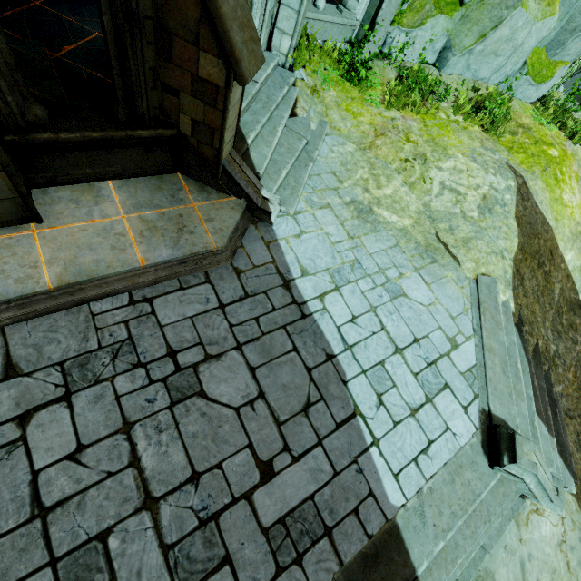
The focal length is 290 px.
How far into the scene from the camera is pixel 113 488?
329 cm

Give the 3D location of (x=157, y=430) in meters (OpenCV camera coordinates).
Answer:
(-1.68, 1.77, 3.66)

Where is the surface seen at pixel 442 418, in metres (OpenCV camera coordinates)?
(2.63, 2.22, 5.02)

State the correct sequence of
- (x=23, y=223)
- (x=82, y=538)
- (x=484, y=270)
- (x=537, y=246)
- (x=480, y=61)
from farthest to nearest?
(x=480, y=61) > (x=537, y=246) > (x=484, y=270) > (x=23, y=223) > (x=82, y=538)

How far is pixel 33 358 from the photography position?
3605mm

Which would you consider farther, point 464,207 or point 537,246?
point 537,246

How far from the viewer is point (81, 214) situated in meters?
4.33

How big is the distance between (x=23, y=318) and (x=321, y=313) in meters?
4.27

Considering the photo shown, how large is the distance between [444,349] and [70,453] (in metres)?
6.10

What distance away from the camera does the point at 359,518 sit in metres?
3.94

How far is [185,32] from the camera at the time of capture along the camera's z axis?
350 centimetres

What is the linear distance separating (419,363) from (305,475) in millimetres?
2879

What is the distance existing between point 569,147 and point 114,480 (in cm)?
1579

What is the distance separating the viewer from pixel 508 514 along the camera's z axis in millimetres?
5117

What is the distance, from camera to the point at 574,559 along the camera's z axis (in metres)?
5.44

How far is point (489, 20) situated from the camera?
29.3ft

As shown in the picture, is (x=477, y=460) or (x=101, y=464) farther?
(x=477, y=460)

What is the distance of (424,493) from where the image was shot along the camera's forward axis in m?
4.34

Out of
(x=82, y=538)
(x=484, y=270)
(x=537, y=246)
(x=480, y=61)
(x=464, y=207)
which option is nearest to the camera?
(x=82, y=538)

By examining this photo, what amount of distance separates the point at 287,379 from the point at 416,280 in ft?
12.3

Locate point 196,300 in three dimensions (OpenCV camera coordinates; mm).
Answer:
(-1487, 165, 4598)

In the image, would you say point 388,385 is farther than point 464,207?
No

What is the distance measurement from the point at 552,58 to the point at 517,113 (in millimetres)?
2643
